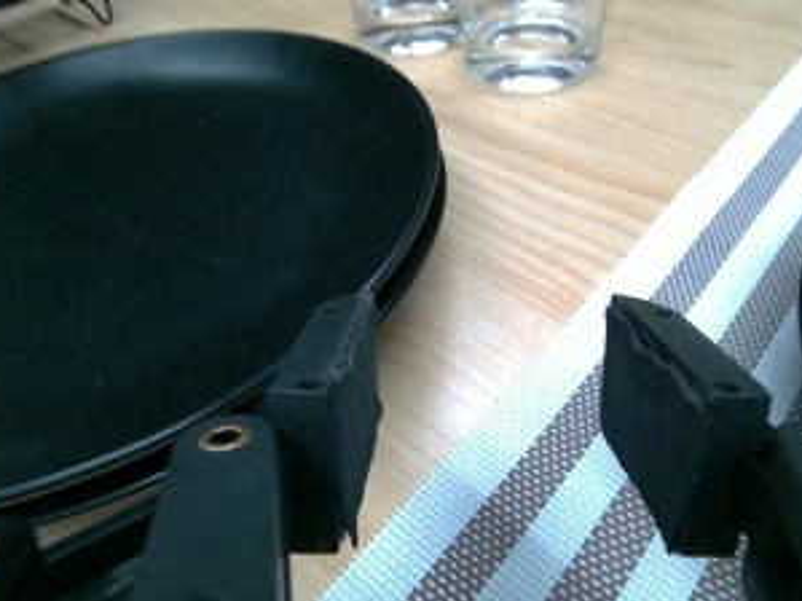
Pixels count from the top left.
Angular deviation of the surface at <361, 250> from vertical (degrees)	53
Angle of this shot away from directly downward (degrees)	44
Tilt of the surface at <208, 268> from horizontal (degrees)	0
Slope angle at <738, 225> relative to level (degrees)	1
